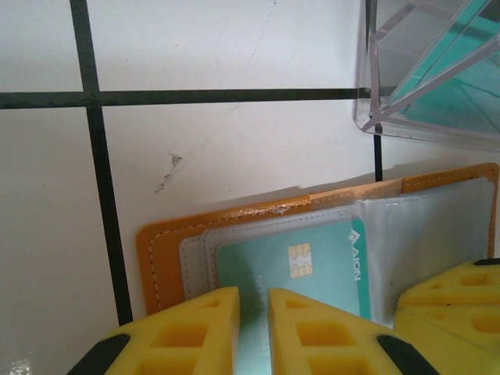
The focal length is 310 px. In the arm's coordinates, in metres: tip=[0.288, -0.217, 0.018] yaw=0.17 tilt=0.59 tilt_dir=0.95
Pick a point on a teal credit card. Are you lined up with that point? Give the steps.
Teal credit card: pixel (318, 262)
Where the gripper would land: (250, 299)
Offset right in the image ≈ 0.024 m
Offset up in the image ≈ 0.010 m
Image right, in the arm's axes = (cos(yaw), sin(yaw)) = (cos(0.17), sin(0.17)) = (0.986, 0.169)
Image up, in the arm's axes = (-sin(yaw), cos(yaw)) = (-0.169, 0.986)
Move = offset right × image right + offset up × image up = 0.024 × (0.986, 0.169) + 0.010 × (-0.169, 0.986) = (0.022, 0.014) m
New position = tip + move = (0.288, -0.217) + (0.022, 0.014) = (0.310, -0.203) m
Distance to move = √(0.022² + 0.014²) = 0.026 m
Lined up (within 0.02 m)? 0.026 ≥ 0.02, so no
